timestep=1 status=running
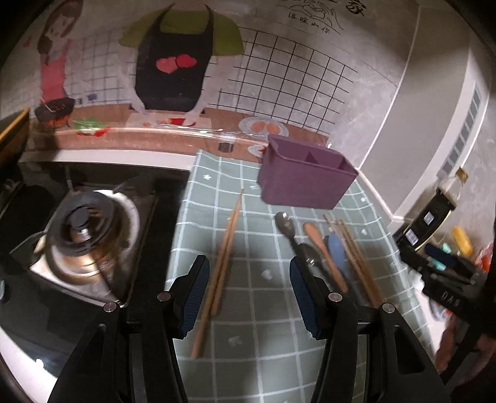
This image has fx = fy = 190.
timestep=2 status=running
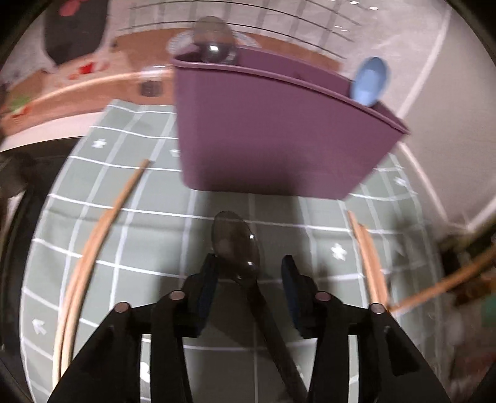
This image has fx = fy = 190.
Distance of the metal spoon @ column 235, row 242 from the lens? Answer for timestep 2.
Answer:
0.134 metres
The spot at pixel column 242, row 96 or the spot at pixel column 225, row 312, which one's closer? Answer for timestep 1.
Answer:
the spot at pixel column 225, row 312
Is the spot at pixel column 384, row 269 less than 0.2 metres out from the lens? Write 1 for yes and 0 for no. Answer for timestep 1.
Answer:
0
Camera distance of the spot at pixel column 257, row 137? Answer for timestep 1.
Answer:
0.426 metres
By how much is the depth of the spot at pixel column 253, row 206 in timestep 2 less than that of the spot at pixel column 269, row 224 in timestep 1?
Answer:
0.167 metres
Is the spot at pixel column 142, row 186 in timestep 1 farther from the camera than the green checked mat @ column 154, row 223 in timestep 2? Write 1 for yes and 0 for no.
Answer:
1
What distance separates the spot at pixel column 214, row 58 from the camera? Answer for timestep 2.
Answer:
0.109 metres
